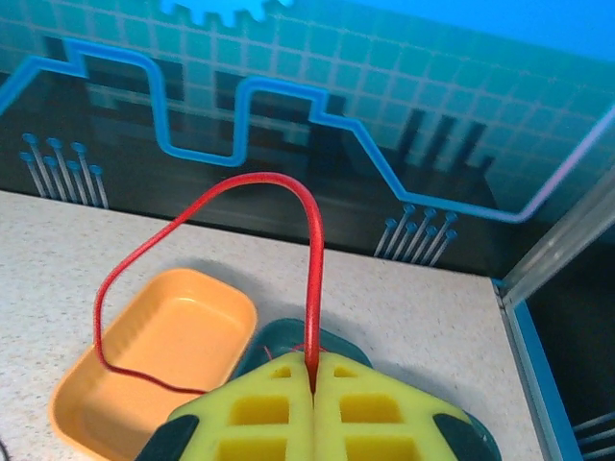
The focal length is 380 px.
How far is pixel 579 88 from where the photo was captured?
1.498ft

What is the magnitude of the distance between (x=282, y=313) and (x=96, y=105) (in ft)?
1.34

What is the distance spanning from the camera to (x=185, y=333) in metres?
0.54

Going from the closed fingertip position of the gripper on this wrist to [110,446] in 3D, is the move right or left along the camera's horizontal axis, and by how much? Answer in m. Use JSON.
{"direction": "left", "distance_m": 0.233}

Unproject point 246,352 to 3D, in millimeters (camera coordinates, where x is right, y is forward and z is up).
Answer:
(-79, 475, -150)

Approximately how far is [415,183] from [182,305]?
1.326 feet

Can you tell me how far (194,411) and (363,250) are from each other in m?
0.65

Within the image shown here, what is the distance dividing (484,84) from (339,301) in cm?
38.0

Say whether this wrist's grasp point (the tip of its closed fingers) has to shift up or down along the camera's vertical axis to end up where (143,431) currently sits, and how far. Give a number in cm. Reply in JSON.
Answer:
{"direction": "down", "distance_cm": 20.4}

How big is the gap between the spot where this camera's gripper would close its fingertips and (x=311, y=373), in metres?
0.01

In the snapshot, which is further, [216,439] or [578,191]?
[578,191]

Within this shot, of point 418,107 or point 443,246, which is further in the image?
point 443,246

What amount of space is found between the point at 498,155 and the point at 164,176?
1.681 ft

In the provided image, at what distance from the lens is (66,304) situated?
0.54 meters

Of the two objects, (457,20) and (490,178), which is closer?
(457,20)

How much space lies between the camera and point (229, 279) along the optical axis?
0.62m

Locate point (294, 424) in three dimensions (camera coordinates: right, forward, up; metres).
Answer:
(-0.002, 0.061, -0.031)

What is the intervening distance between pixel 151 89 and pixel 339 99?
0.26 metres

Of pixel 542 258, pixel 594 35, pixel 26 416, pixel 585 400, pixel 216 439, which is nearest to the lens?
pixel 216 439

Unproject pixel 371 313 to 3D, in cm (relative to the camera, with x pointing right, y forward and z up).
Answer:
(10.4, 62.4, -13.1)

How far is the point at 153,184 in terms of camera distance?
627 millimetres

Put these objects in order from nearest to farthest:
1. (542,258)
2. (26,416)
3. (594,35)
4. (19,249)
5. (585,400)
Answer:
(594,35)
(26,416)
(585,400)
(19,249)
(542,258)

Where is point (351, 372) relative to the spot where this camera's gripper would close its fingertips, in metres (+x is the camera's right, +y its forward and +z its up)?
(0.008, -0.013, 0.005)

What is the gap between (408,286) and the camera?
67.6 centimetres

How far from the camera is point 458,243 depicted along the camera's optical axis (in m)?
0.68

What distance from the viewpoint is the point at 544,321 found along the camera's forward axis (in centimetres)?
65.8

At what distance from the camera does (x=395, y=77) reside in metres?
0.47
